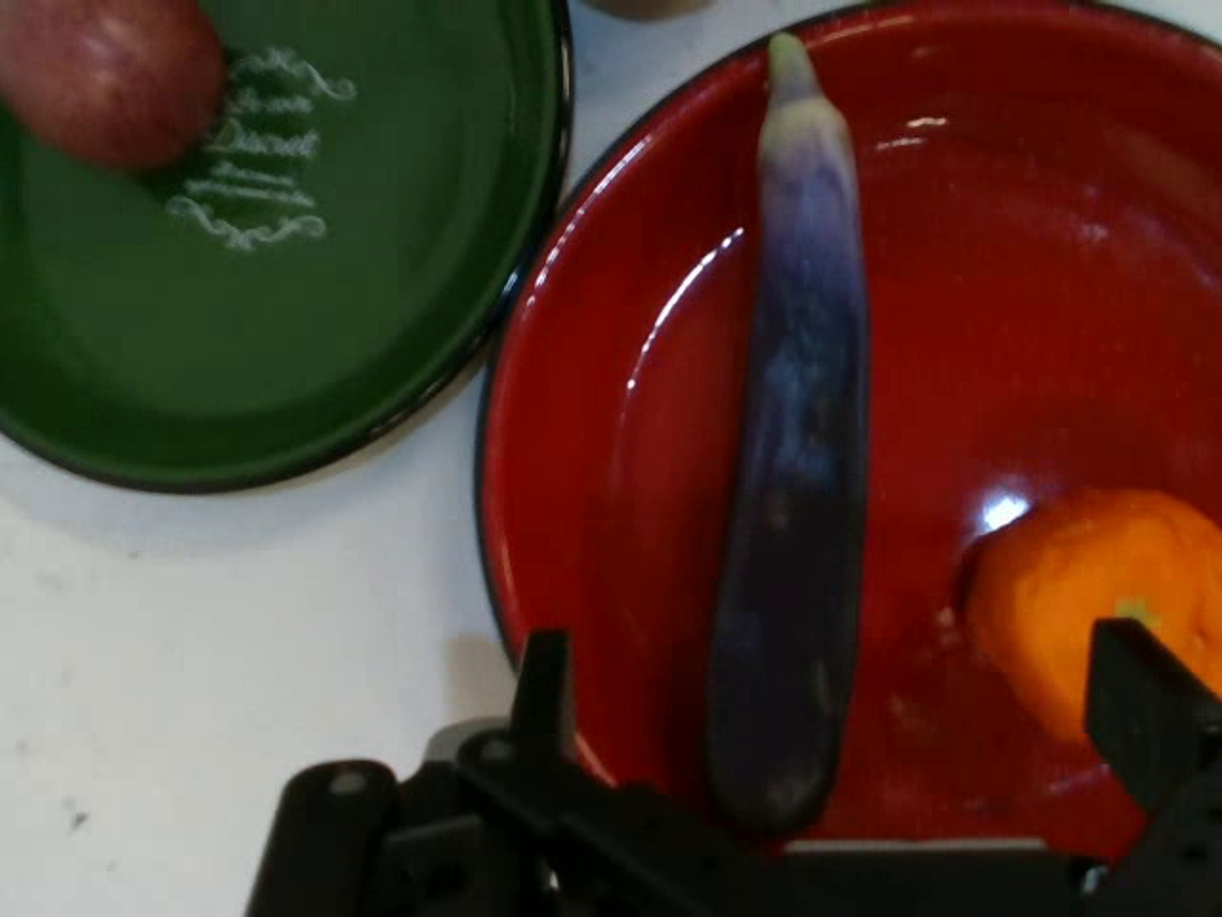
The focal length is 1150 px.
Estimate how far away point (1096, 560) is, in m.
0.259
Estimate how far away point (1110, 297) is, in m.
0.316
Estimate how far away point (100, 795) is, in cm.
35.8
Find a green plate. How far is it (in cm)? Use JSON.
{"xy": [231, 316], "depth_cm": 35.9}
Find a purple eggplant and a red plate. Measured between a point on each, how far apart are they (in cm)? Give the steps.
Purple eggplant: pixel (783, 658), depth: about 27.2 cm
Red plate: pixel (1041, 138), depth: about 31.6 cm
Gap across the image: about 15.4 cm
Depth gap = 31.6 - 27.2 = 4.4 cm
Total distance = sqrt(gap across the image^2 + depth gap^2) = sqrt(15.4^2 + 4.4^2) = 16.0 cm
